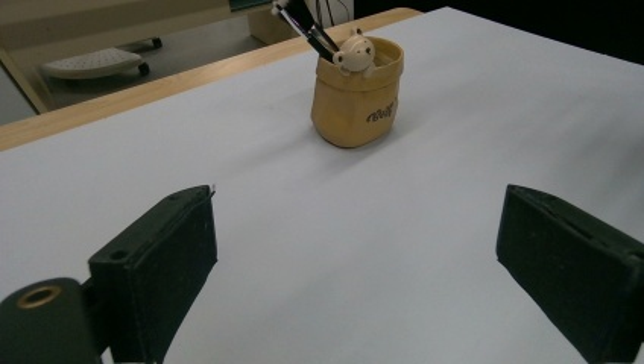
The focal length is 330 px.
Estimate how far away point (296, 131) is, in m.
0.337
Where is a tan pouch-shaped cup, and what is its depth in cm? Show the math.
Location: (354, 108)
Endpoints: (314, 87), (397, 96)
Apparent size = sqrt((397 - 314)^2 + (96 - 87)^2) = 83 px
Actual size ≈ 7.6 cm
Distance = focal length * actual size / apparent size = 330 * 7.6 / 83 = 30.2 cm
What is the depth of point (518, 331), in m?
0.192
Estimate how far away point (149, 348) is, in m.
0.062
